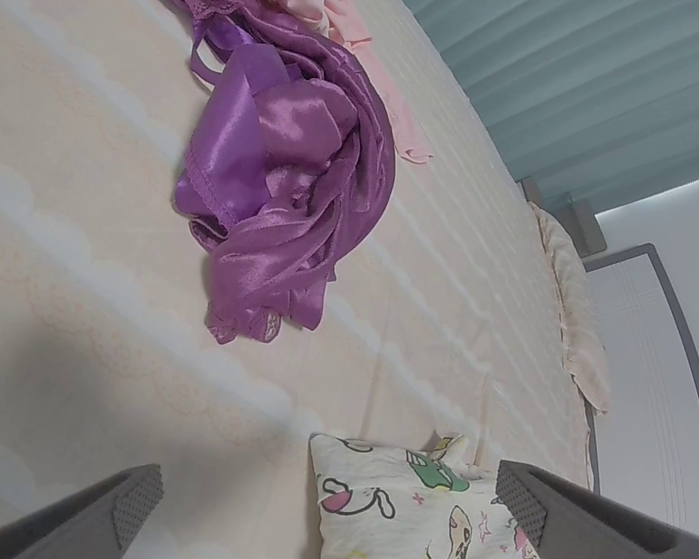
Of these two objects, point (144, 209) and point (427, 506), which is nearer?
point (144, 209)

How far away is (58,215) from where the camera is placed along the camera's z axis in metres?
0.11

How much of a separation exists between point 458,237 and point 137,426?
1.384 ft

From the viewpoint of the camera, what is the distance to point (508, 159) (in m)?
1.53

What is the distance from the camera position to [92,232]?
0.394ft

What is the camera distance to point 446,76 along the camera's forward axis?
91.0cm

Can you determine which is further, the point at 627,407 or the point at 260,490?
the point at 627,407

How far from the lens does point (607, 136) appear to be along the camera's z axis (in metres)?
1.33

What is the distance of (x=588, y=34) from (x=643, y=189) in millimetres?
834

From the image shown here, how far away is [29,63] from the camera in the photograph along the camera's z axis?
109mm

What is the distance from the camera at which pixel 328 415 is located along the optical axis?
190 millimetres

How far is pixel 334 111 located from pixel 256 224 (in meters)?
0.09

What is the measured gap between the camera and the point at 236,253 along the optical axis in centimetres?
14.2

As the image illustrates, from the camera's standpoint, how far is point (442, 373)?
1.022 feet

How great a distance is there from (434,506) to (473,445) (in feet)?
0.56

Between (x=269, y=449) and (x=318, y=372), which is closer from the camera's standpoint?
(x=269, y=449)

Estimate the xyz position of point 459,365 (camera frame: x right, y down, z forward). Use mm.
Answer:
(110, 84, 344)

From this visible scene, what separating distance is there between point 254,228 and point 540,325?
2.549 ft

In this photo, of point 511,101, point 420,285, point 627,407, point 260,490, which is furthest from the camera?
point 511,101

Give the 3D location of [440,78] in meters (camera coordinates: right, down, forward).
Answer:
(0.228, -0.496, 0.812)

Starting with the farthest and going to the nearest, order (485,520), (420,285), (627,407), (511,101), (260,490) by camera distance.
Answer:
1. (511,101)
2. (627,407)
3. (420,285)
4. (485,520)
5. (260,490)

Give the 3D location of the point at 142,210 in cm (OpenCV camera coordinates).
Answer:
(-8.9, -3.1, 14.0)

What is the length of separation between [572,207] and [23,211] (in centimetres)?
198.5
